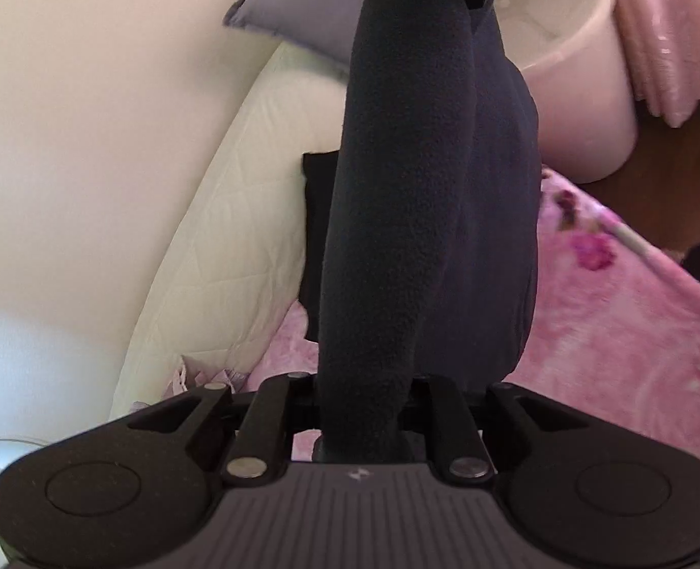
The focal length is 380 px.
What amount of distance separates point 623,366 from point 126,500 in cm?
45.0

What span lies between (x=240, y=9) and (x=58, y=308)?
803mm

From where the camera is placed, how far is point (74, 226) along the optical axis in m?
0.687

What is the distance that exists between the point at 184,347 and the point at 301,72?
608mm

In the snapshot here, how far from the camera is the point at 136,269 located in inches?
32.29

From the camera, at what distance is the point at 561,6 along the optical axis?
445 mm

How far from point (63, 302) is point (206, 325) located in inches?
16.48

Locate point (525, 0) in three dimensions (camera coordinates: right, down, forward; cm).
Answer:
(30.6, -49.8, 47.9)

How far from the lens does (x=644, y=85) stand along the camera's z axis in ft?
2.033

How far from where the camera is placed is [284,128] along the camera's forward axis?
2.096 ft

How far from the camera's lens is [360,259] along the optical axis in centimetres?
8.8

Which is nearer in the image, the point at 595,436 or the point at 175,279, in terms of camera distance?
the point at 595,436

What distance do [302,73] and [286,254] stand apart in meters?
0.343

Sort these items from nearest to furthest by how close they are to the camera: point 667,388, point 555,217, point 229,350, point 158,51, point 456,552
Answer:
point 456,552 → point 667,388 → point 555,217 → point 158,51 → point 229,350

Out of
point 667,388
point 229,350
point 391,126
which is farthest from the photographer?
point 229,350

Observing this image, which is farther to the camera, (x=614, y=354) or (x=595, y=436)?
(x=614, y=354)

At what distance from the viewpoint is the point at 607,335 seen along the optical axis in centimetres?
36.1

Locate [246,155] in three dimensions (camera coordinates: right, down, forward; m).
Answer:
(-0.191, -0.235, 0.654)

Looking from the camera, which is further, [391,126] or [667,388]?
[667,388]

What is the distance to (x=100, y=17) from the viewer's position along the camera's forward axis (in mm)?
473

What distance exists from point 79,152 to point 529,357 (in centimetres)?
88.3

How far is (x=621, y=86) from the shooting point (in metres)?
0.601

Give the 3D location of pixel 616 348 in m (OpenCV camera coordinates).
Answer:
(0.298, 0.074, 0.349)
